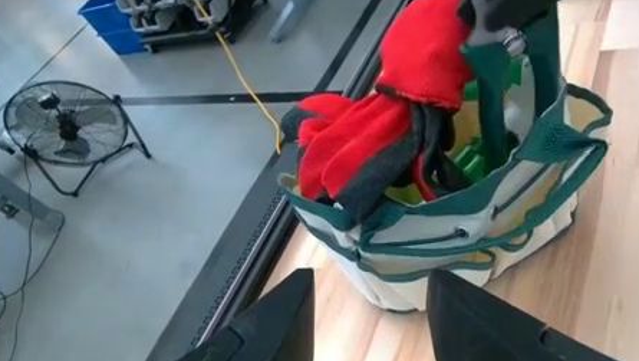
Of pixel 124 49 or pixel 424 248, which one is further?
pixel 124 49

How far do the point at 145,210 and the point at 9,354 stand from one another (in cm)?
82.8

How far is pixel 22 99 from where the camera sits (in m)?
2.359

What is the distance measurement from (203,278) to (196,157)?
0.776 m

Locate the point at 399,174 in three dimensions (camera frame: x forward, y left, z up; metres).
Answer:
(0.256, -0.044, 0.003)

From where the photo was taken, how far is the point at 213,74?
9.252 ft

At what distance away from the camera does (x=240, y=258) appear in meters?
0.479

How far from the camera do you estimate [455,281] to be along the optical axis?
3.70 inches

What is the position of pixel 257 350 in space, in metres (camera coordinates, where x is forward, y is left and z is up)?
(0.067, 0.009, -0.025)

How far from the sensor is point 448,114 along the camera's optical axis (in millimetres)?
253

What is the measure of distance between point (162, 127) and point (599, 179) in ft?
8.458

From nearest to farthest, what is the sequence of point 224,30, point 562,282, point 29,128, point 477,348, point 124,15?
point 477,348 → point 562,282 → point 29,128 → point 224,30 → point 124,15

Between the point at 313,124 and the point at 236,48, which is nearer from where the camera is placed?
the point at 313,124

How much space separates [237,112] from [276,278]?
2048 mm

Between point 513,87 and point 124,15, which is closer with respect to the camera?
point 513,87

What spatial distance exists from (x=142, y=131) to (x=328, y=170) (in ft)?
8.855

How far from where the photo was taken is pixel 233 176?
2.091 metres

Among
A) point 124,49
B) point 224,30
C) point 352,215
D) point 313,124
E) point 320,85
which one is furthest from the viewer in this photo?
point 124,49

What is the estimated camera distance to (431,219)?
0.256m

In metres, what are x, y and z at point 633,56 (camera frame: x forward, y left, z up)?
(0.443, -0.301, 0.118)

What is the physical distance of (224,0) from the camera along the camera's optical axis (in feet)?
9.481

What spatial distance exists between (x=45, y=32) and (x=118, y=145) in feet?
8.133

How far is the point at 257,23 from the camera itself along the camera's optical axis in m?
2.991
